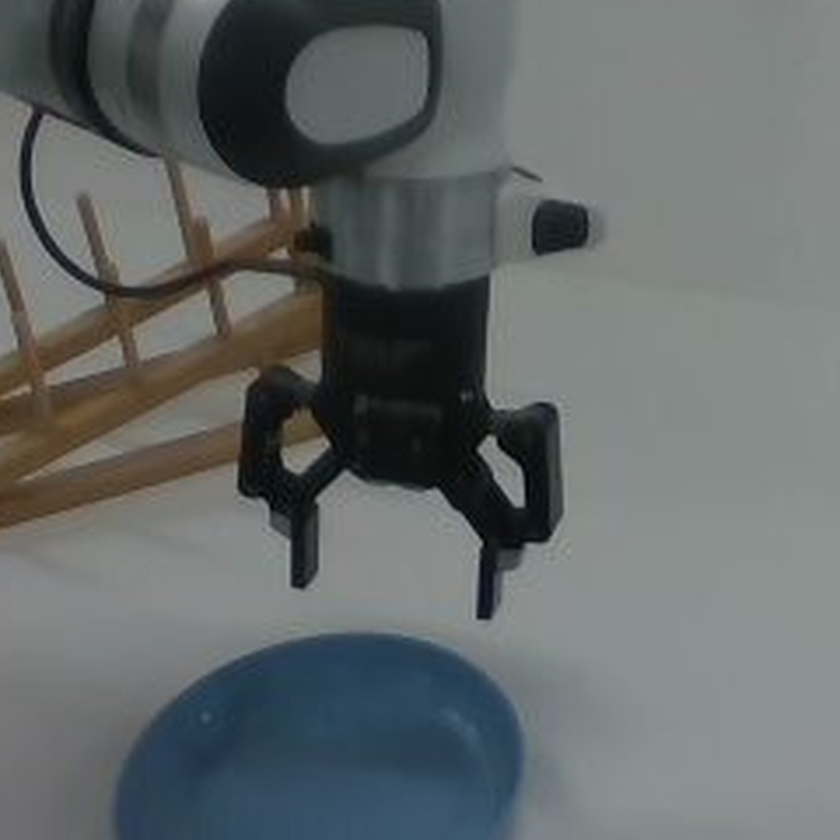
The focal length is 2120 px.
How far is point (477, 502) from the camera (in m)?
0.950
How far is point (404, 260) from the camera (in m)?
0.890
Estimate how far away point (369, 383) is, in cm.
92.0
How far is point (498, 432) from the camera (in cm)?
94.8
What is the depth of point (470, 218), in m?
0.893
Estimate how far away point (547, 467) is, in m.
0.947
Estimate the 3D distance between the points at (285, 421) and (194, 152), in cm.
18.7
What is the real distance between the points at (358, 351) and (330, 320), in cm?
2.0
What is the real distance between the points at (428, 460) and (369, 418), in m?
0.034
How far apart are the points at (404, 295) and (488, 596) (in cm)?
14.9
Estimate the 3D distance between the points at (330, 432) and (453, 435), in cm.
5.8
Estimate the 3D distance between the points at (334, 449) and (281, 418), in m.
0.030
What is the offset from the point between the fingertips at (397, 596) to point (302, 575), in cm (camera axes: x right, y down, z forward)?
-4.4, -1.0, -0.1
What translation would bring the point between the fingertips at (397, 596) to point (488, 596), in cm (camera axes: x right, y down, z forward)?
4.2, -0.3, -2.6
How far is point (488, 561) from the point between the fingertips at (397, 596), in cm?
5.7
